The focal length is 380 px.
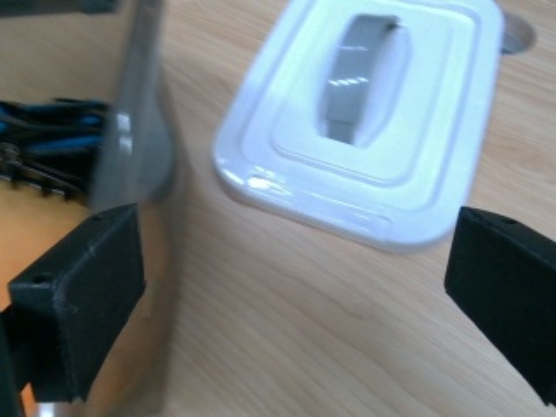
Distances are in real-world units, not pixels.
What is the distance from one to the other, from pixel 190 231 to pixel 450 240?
0.535 feet

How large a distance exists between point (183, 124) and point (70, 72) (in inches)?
4.81

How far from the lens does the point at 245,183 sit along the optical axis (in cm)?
24.8

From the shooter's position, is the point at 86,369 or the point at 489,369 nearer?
the point at 86,369

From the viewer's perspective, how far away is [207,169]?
26.5 centimetres

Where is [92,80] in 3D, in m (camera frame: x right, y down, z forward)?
(-0.155, -0.107, 0.307)

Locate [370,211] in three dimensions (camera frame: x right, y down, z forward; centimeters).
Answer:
(5.7, 0.2, 23.8)

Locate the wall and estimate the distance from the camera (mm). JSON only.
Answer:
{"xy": [136, 122], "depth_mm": 126}

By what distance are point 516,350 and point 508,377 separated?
15.3cm

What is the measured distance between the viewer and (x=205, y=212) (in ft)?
0.821

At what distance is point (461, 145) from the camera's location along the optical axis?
0.256 metres

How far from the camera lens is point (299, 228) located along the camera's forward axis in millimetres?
244

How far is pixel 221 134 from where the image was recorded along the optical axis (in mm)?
265

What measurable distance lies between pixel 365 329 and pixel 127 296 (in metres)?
0.161

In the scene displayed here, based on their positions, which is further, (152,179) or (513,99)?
(513,99)

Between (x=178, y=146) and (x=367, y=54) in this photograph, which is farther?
(x=178, y=146)

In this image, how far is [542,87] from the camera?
0.938 feet

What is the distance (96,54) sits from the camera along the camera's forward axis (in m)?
0.320
